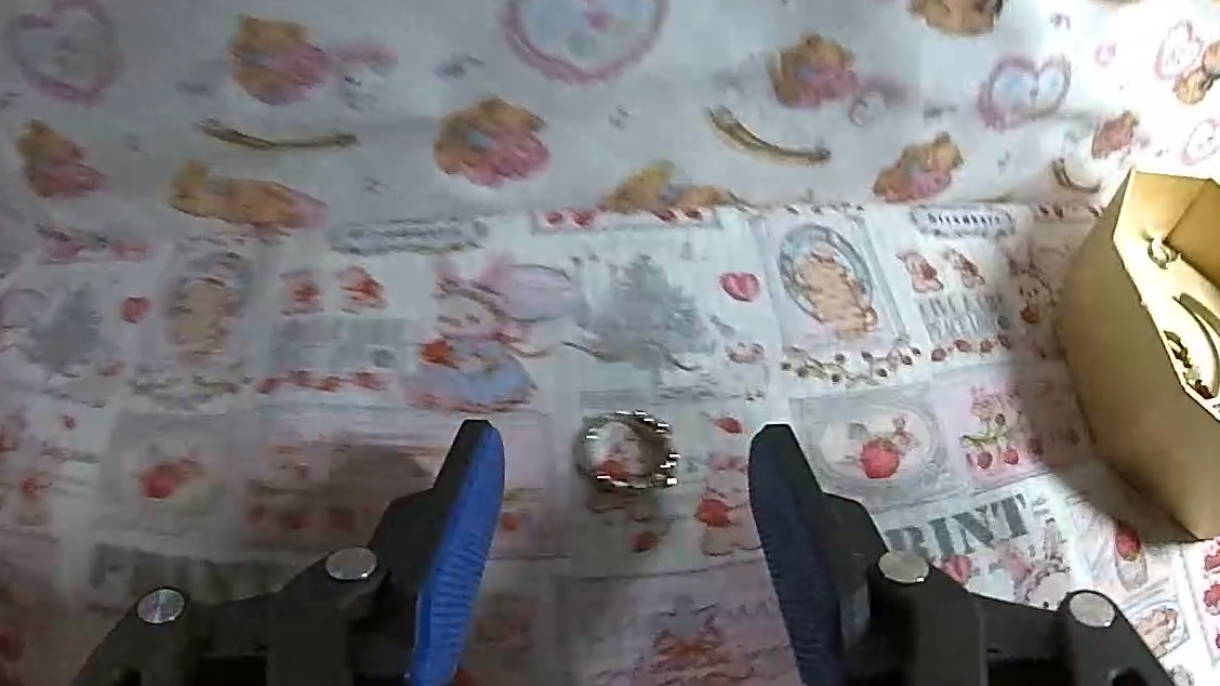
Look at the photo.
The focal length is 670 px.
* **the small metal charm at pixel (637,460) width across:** 2 centimeters
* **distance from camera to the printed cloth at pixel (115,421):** 13 centimeters
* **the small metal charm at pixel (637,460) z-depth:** 14 centimeters
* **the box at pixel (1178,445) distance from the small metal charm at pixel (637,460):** 15 centimeters
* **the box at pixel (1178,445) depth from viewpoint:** 13 centimeters
